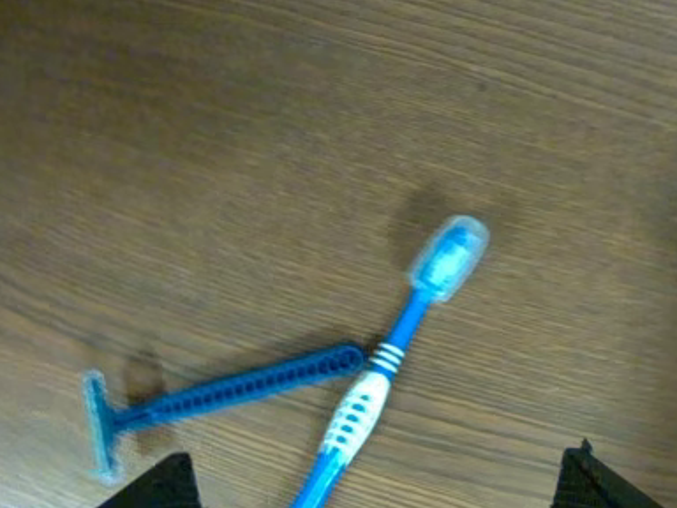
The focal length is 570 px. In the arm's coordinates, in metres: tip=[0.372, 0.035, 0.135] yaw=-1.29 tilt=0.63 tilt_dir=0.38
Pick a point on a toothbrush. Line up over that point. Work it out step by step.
Toothbrush: at (378, 385)
Where the gripper would land: (401, 419)
Error right in the image ≈ -0.009 m
Error up in the image ≈ 0.014 m
Image right, in the arm's axes = (cos(yaw), sin(yaw)) = (cos(-1.29), sin(-1.29)) = (0.277, -0.961)
Image up, in the arm's axes = (-sin(yaw), cos(yaw)) = (0.961, 0.277)
Move = error right * image right + error up * image up = -0.009 * (0.277, -0.961) + 0.014 * (0.961, 0.277) = (0.011, 0.013) m
New position = tip + move = (0.372, 0.035) + (0.011, 0.013) = (0.383, 0.048) m
Distance to move = sqrt(0.011^2 + 0.013^2) = 0.017 m
Lined up already (within 0.02 m)? 0.017 < 0.02, so yes
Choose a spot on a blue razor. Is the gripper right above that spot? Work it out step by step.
Blue razor: at (231, 390)
Where the gripper would land: (401, 419)
Error right in the image ≈ -0.072 m
Error up in the image ≈ 0.011 m
Image right, in the arm's axes = (cos(yaw), sin(yaw)) = (cos(-1.29), sin(-1.29)) = (0.277, -0.961)
Image up, in the arm's axes = (-sin(yaw), cos(yaw)) = (0.961, 0.277)
Move = error right * image right + error up * image up = -0.072 * (0.277, -0.961) + 0.011 * (0.961, 0.277) = (-0.009, 0.072) m
New position = tip + move = (0.372, 0.035) + (-0.009, 0.072) = (0.363, 0.107) m
Distance to move = sqrt((-0.009)^2 + 0.072^2) = 0.073 m
Lined up (within 0.02 m)? 0.073 >= 0.02, so no
